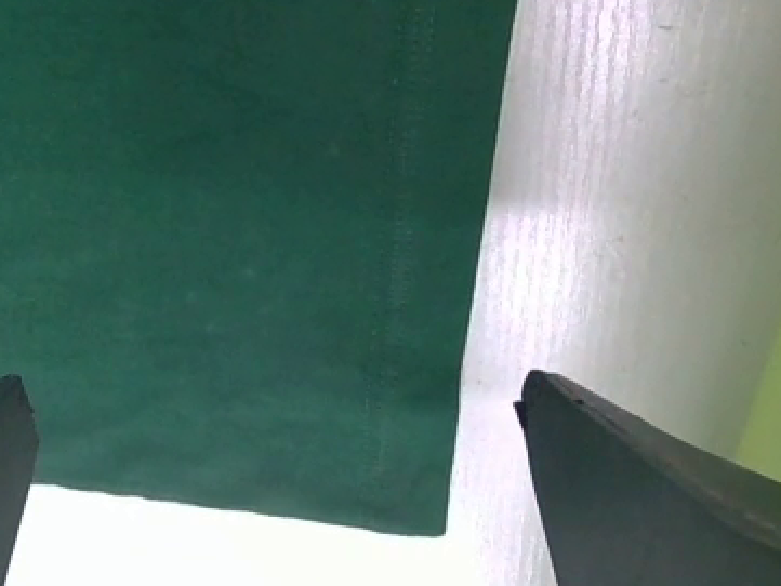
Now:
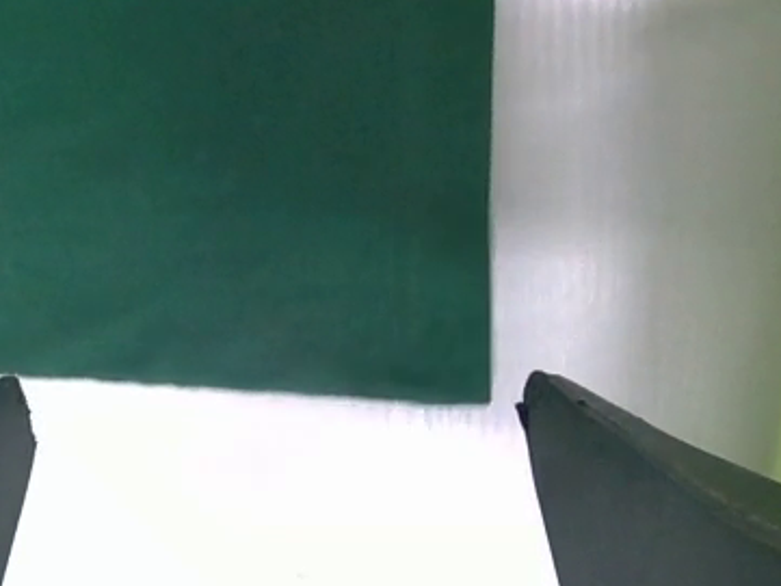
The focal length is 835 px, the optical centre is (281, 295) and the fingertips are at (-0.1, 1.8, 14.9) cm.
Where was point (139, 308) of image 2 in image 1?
[115, 428]
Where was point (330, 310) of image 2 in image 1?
[301, 444]
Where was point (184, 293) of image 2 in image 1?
[162, 418]
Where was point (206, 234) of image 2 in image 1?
[187, 368]
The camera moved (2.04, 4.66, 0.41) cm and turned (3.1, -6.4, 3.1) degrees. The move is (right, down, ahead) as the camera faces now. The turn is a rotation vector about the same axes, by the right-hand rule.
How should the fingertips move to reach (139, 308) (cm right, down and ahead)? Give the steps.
Match in image 1: (115, 428)
Lens distortion: small
With the camera's turn undone = (115, 428) rotated by (-3.1, 6.4, -3.1) degrees = (218, 479)
Shift in y = 479 - 308 = 171 px
Pixels from centre = 479 - 295 = 184 px
Depth = (focal length × move down - pixels from centre × move ahead) / shift = (835 × 4.66 - 184 × 0.41) / 171 = (3891.1 - 75.44) / 171 = 3815.66 / 171 = 22.3 cm
Right of the camera = (x - centre x) × depth / focal length = (139 - 281) × 22.3 / 835 = -3.8 cm
Down from the camera = (y - centre y) × depth / focal length = (308 - 295) × 22.3 / 835 = 0.3 cm
Offset = (right, down, depth) - fingertips = (-3.8, 0.3, 22.3) - (-0.1, 1.8, 14.9) = (-3.7, -1.5, 7.4) cm
Between the fingers? no
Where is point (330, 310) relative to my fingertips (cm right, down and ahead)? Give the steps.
Match in image 1: (301, 444)
Lens distortion: small
With the camera's turn undone = (301, 444) rotated by (-3.1, 6.4, -3.1) degrees = (405, 489)
Shift in y = 489 - 310 = 179 px
Pixels from centre = 489 - 295 = 194 px
Depth = (focal length × move down - pixels from centre × move ahead) / shift = (835 × 4.66 - 194 × 0.41) / 179 = (3891.1 - 79.54) / 179 = 3811.56 / 179 = 21.3 cm
Right of the camera = (x - centre x) × depth / focal length = (330 - 281) × 21.3 / 835 = 1.2 cm
Down from the camera = (y - centre y) × depth / focal length = (310 - 295) × 21.3 / 835 = 0.4 cm
Offset = (right, down, depth) - fingertips = (1.2, 0.4, 21.3) - (-0.1, 1.8, 14.9) = (1.3, -1.4, 6.4) cm
Between the fingers? no
